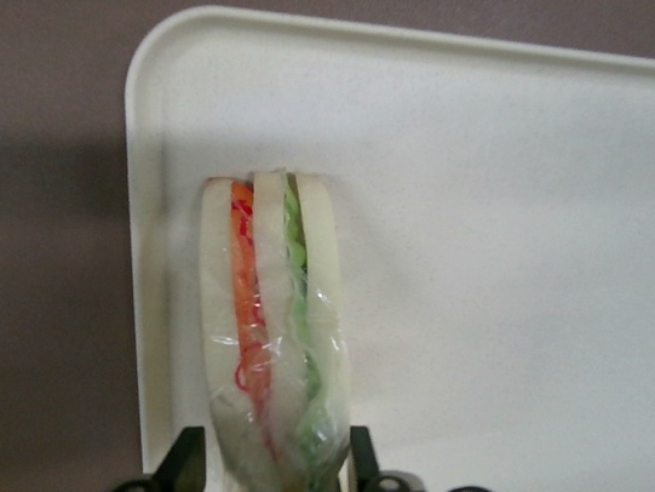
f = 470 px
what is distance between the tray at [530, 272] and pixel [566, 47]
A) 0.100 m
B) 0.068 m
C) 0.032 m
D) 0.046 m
A) 0.100 m

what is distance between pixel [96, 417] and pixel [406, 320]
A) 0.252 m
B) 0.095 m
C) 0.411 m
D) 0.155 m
D) 0.155 m

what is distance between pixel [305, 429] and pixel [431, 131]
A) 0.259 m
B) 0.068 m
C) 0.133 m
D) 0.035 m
C) 0.133 m

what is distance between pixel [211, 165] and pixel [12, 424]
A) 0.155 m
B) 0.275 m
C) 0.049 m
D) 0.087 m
A) 0.155 m

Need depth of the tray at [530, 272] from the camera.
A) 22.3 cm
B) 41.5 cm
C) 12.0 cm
A) 22.3 cm

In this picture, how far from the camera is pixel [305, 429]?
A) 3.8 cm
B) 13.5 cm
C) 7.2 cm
B) 13.5 cm

